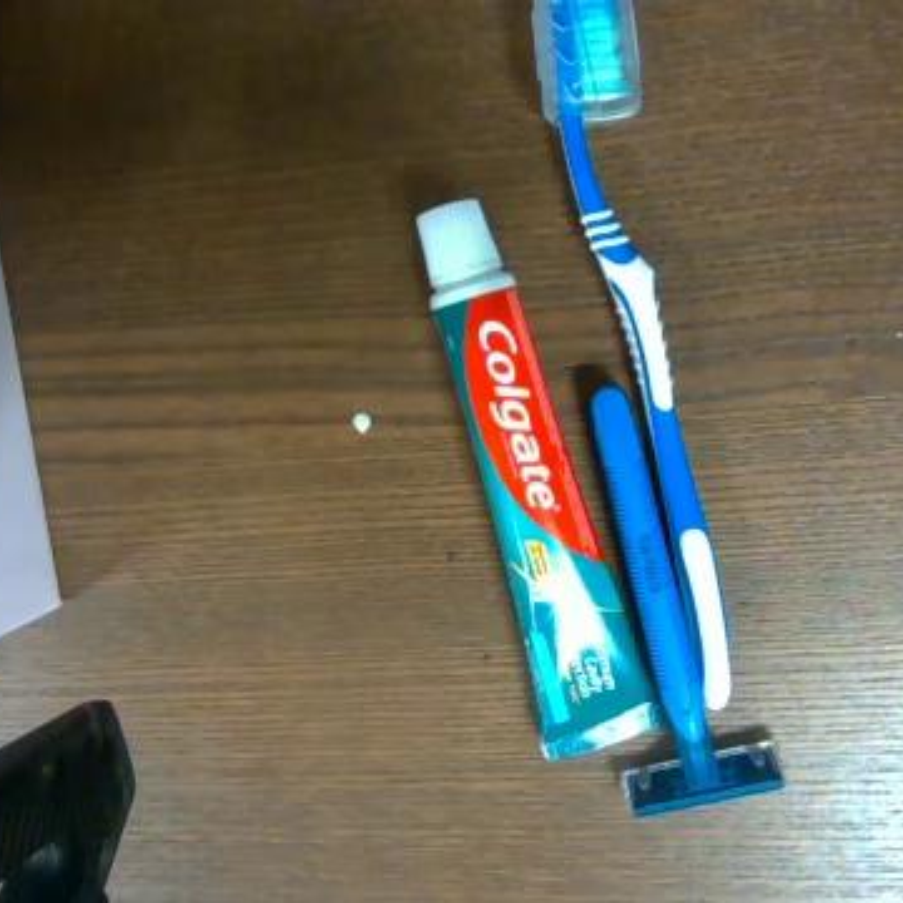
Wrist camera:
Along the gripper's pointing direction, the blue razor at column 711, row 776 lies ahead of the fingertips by 88 mm.
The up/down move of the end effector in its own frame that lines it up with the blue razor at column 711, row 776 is 97 mm down.
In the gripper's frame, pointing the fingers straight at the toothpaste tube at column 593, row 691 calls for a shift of 19 mm to the right and 73 mm down.
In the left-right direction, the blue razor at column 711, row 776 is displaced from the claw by 51 mm to the right.
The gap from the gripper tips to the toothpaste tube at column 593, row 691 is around 120 mm.
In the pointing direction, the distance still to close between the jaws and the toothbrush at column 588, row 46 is 141 mm.
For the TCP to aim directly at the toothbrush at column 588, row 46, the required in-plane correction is 16 mm to the right and 78 mm up.
